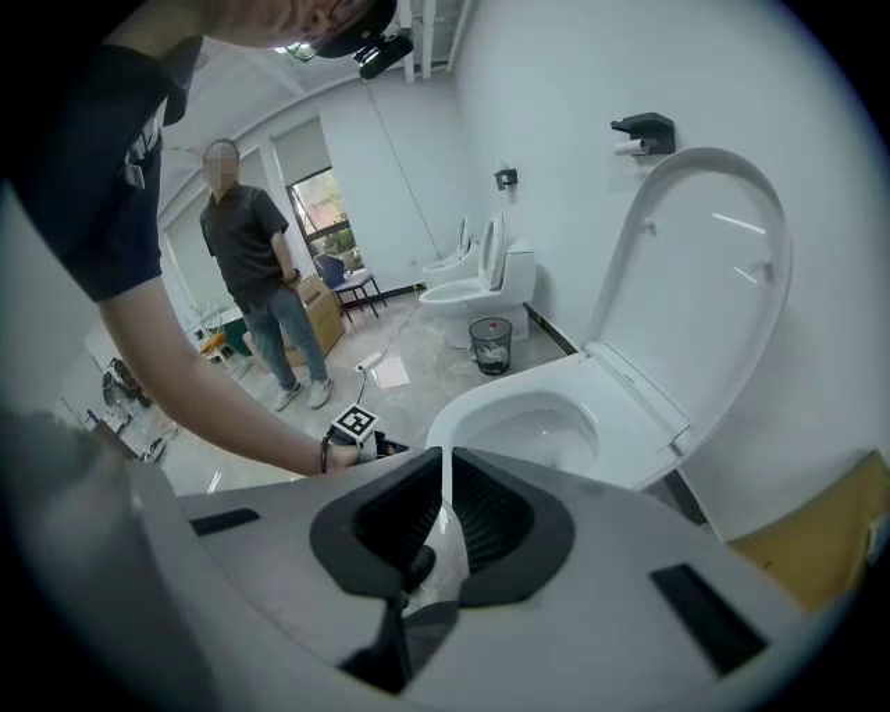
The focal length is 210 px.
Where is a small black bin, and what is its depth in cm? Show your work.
Position in the image: (491, 345)
Edge pixels: (472, 346), (511, 346)
Apparent size = 511 - 472 = 39 px
Actual size ≈ 20.9 cm
Distance = focal length * actual size / apparent size = 210 * 20.9 / 39 = 112.5 cm
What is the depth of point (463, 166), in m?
1.96
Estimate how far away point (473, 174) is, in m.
1.99
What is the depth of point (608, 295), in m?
0.47
